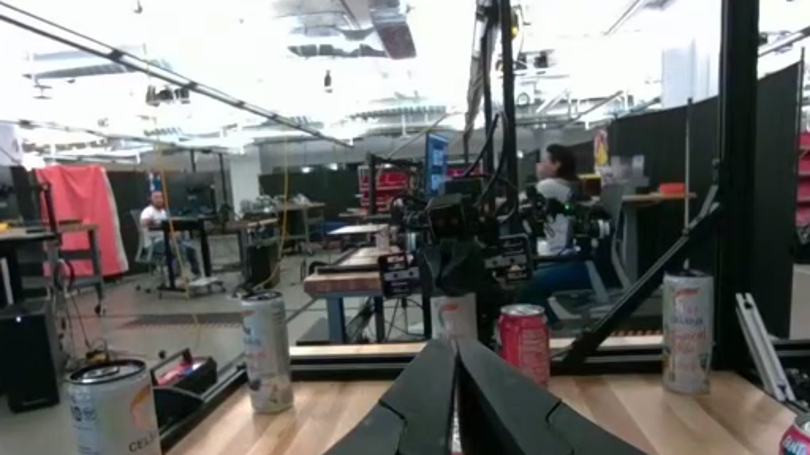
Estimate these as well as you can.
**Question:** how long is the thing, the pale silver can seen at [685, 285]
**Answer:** ~0.157 meters

